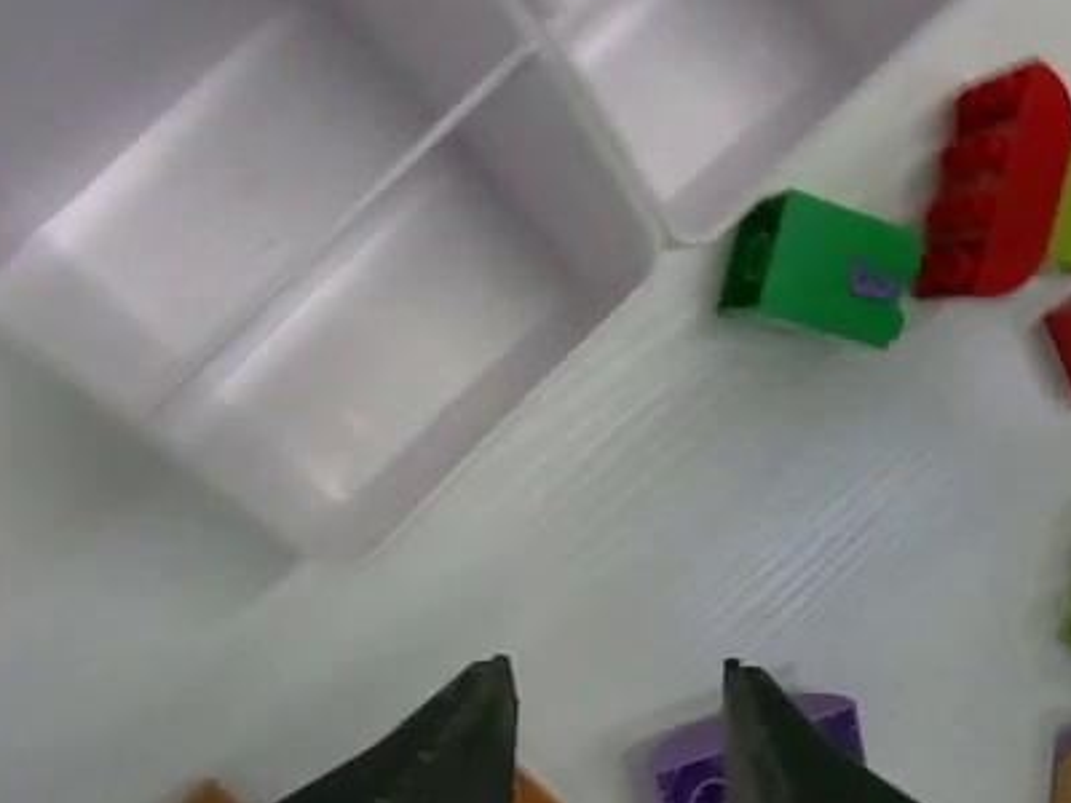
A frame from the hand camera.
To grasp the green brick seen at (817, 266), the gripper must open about 3.2 cm.
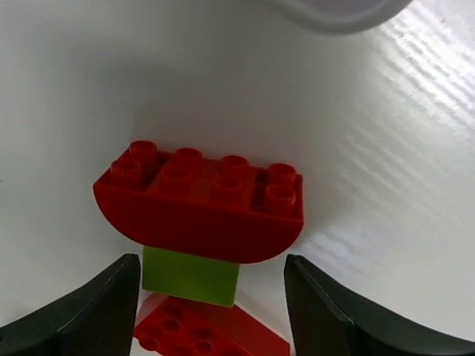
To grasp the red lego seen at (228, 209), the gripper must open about 3.3 cm.
